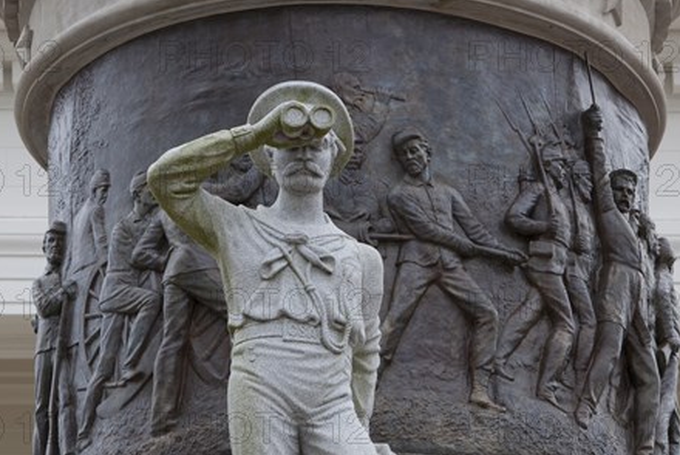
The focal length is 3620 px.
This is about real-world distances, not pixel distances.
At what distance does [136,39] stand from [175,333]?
38.2 inches

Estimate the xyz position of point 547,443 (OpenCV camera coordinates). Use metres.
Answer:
(0.59, 0.61, 10.25)

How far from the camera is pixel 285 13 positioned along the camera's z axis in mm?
10545

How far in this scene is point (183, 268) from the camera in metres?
10.4

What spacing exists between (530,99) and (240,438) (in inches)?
75.6

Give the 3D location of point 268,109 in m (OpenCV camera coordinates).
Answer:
(-0.19, -0.31, 9.42)

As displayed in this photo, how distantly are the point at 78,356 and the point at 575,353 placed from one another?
1468 mm

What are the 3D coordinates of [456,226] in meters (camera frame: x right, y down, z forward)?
(0.33, 0.00, 10.35)

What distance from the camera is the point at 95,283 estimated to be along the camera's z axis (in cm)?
1067

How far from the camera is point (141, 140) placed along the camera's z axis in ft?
34.8

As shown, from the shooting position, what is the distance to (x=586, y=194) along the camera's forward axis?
10725 mm

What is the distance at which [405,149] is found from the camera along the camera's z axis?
1039 cm

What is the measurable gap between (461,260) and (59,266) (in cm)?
131

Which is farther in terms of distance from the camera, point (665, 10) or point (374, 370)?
point (665, 10)

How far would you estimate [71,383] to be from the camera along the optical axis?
10.7 metres

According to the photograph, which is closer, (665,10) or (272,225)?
(272,225)

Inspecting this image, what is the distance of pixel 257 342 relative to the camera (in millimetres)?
9272

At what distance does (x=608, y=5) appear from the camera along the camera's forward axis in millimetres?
10959

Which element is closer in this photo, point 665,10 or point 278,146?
point 278,146

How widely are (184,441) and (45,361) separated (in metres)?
0.86

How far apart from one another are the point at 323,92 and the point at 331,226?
1.31ft
